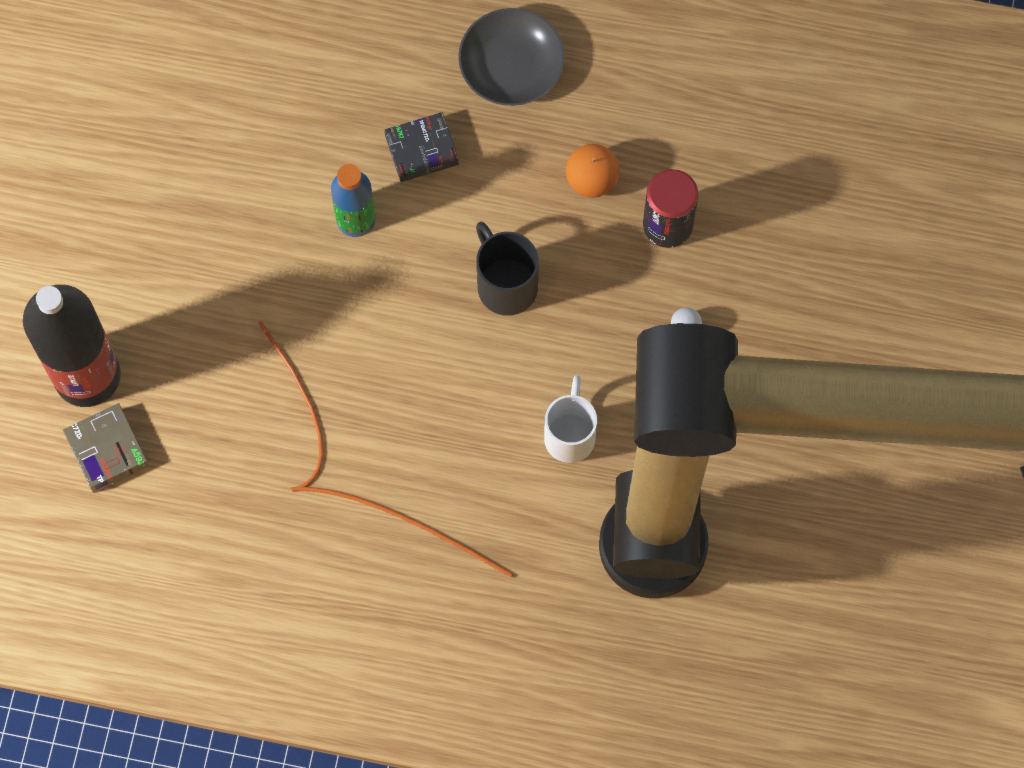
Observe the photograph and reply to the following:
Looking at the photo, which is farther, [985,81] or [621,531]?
[985,81]

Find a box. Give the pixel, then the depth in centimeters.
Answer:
(421, 147), 372.9 centimeters

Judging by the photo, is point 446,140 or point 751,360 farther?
point 446,140

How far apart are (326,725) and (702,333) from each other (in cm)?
89.6

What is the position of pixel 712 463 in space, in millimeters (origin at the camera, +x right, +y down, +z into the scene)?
(257, 102, 3630)

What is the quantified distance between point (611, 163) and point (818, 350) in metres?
0.36

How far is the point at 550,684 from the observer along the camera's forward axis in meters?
3.55

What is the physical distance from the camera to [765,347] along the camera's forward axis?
367.5cm

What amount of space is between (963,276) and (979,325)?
0.07 m

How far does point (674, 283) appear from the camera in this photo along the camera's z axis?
12.140 feet

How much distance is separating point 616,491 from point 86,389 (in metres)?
0.68

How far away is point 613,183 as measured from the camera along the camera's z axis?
369.8 centimetres

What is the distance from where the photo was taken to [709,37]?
149.65 inches

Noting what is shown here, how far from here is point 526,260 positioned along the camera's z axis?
3.68 meters

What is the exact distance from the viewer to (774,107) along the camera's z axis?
3772 mm

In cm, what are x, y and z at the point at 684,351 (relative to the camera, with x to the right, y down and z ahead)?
(17.6, -3.3, 290.0)

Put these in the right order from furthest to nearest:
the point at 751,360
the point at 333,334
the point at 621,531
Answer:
the point at 333,334 > the point at 621,531 > the point at 751,360

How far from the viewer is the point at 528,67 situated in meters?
3.79
